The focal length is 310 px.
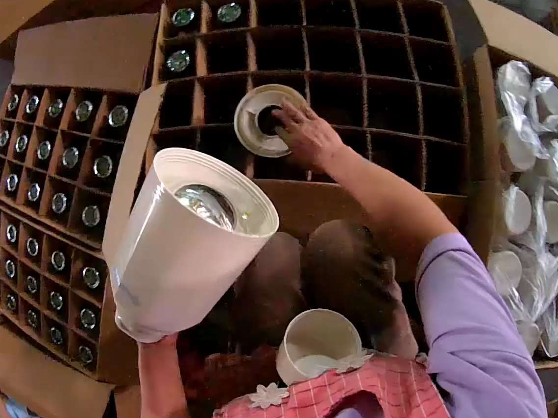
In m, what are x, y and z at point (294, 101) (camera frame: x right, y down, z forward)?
(0.031, -0.191, 0.517)

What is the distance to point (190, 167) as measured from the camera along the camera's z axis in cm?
31.0

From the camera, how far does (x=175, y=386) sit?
0.350 m

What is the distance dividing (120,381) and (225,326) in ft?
1.459

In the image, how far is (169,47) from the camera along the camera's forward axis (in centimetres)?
58.8

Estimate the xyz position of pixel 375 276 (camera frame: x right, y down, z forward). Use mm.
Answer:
(133, 87, 390)

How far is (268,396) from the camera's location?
0.267 meters

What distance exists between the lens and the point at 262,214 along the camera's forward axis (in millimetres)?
332

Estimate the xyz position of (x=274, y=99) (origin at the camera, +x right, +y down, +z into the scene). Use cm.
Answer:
(-0.3, -20.0, 53.2)

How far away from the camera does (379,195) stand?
393mm

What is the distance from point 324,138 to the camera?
0.456 metres

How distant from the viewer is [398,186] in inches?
14.85

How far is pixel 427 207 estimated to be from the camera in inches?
13.92
